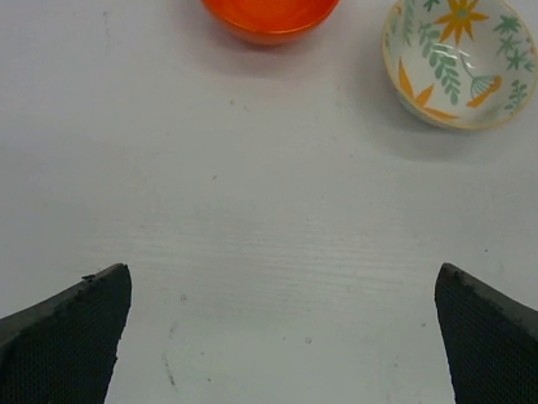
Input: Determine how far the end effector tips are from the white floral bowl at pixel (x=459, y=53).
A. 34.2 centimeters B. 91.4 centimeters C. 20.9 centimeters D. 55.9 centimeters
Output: A
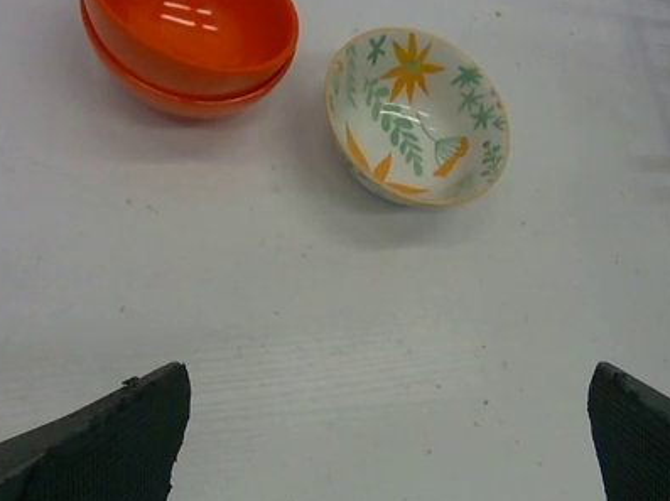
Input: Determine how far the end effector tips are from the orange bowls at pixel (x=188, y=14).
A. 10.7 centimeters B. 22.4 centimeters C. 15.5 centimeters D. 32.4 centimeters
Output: D
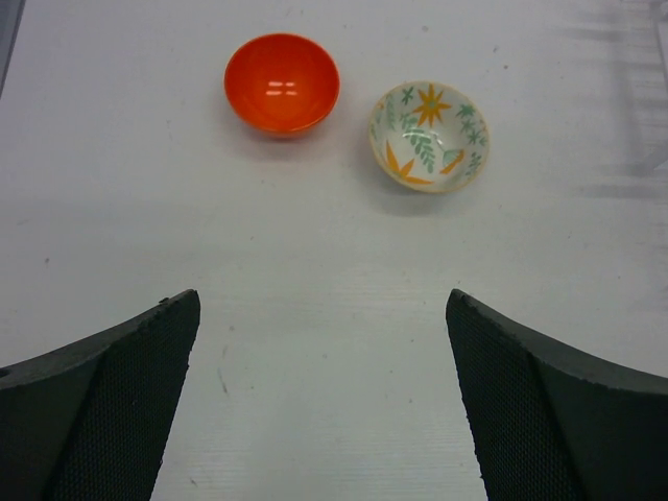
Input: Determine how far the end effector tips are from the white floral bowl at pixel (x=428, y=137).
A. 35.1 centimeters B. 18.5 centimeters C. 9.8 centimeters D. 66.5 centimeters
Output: A
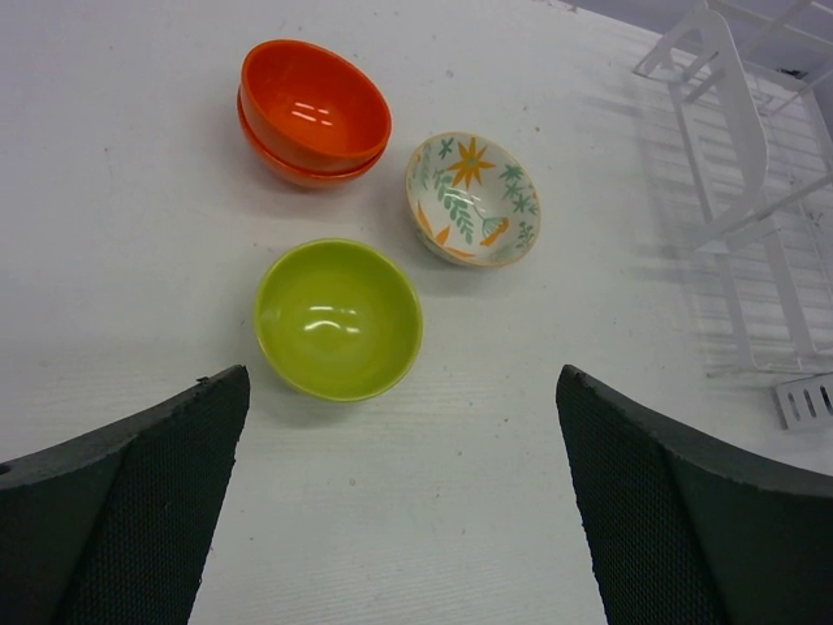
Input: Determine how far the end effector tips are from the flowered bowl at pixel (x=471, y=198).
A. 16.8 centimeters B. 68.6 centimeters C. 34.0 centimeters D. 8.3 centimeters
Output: C
